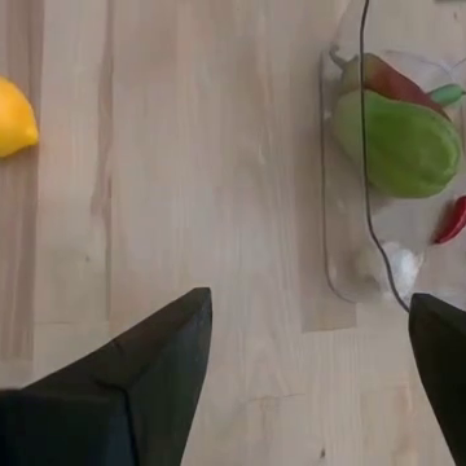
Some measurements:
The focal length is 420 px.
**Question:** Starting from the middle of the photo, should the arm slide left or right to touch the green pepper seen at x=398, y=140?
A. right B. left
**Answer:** A

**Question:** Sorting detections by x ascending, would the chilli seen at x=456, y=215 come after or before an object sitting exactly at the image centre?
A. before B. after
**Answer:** B

